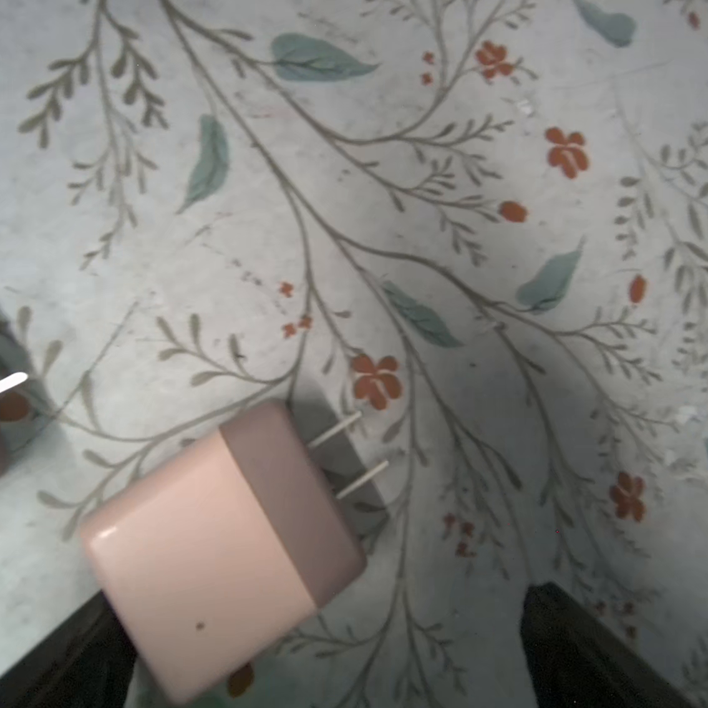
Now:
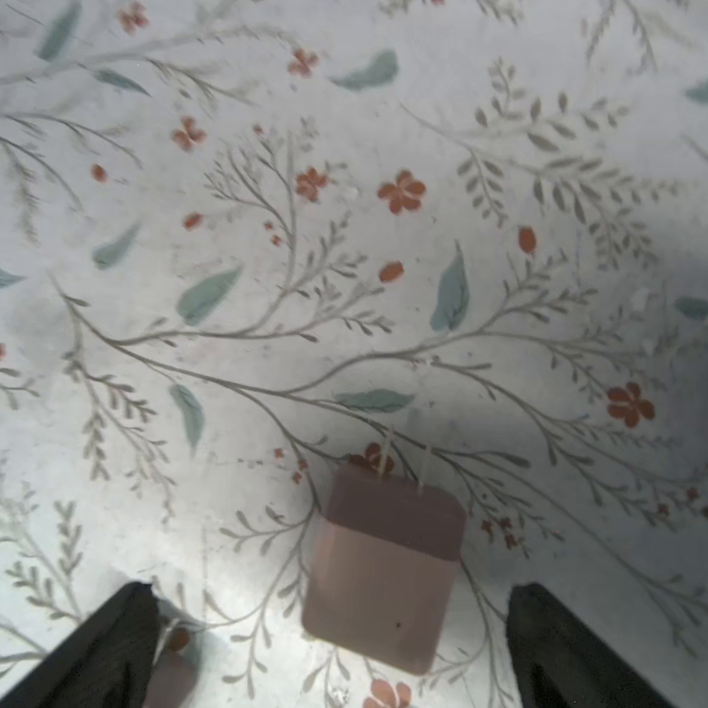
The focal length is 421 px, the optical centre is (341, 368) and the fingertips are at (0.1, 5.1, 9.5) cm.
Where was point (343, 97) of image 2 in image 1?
[571, 15]
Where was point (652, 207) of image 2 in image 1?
out of view
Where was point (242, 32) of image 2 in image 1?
out of view
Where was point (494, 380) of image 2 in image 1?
[539, 388]
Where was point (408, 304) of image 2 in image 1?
[509, 255]
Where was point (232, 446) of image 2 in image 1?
[237, 240]
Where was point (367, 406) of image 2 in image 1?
[411, 317]
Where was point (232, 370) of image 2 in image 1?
[292, 160]
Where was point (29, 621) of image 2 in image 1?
out of view
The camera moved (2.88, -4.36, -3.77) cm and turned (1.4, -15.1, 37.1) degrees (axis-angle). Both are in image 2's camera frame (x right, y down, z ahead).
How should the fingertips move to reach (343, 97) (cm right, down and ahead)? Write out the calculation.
In image 1: (571, 15)
Lens distortion: small
Corrected for the turn = (571, 15) rotated by (-1.4, 15.1, -37.1) degrees = (419, -112)
Parallax in y = -112 − 97 = -209 px
Pixels from centre = -112 − 368 = -480 px
Depth = (focal length × move down − pixels from centre × move ahead) ÷ parallax = (421 × (-4.36) − (-480) × (-3.77)) ÷ (-209) = (-1835.56 − 1809.6) ÷ (-209) = -3645.16 ÷ (-209) = 17.4 cm
Right of the camera ≈ 0.1 cm
Down from the camera ≈ -10.4 cm
Offset = (right, down, depth) − fingertips = (0.1, -10.4, 17.4) − (0.1, 5.1, 9.5) = (0.0, -15.5, 7.9) cm
Between the fingers? no
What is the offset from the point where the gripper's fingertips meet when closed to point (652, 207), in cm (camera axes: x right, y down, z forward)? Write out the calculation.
In image 1: out of view, so can't triangulate
Estimated depth ≈ 14.7 cm
Right of the camera ≈ 10.9 cm
Down from the camera ≈ -5.3 cm
Offset = (right, down, depth) − fingertips = (10.9, -5.3, 14.7) − (0.1, 5.1, 9.5) = (10.8, -10.4, 5.2) cm
Between the fingers? no
